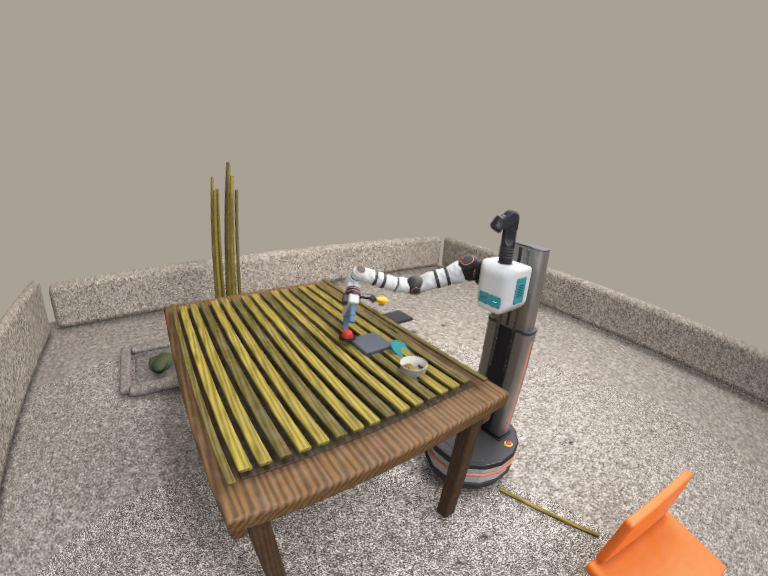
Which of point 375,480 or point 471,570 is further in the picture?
point 375,480

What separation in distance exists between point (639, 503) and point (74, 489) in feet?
10.285

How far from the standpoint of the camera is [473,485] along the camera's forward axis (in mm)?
1607

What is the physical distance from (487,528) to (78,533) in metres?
2.017

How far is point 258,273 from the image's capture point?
3.946 meters

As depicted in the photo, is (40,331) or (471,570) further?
(40,331)

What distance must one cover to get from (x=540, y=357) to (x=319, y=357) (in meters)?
2.406

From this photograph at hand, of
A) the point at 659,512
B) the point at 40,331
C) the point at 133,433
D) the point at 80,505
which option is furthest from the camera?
the point at 40,331

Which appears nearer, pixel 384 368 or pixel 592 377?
pixel 384 368

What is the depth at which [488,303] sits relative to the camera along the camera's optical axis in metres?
1.459

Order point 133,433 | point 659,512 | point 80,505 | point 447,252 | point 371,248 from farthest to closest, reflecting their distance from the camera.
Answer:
1. point 447,252
2. point 371,248
3. point 133,433
4. point 80,505
5. point 659,512

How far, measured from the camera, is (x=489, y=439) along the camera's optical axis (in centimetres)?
173.4

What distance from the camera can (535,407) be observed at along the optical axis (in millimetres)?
2367

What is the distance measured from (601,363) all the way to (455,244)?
294.0 cm

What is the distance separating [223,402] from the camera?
1.071m

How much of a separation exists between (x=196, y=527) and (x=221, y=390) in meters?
0.842

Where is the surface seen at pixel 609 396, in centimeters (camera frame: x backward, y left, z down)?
(-245.9, -184.2, 88.6)

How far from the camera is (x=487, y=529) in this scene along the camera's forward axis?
4.661 feet

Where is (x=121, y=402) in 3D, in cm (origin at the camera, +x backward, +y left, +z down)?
(-197.8, 184.3, 80.4)

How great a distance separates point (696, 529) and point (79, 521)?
10.698 ft

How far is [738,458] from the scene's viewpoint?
5.025ft

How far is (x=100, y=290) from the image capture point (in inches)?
113.46

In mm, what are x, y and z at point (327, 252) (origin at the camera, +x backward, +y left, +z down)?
(-4412, 699, -439)
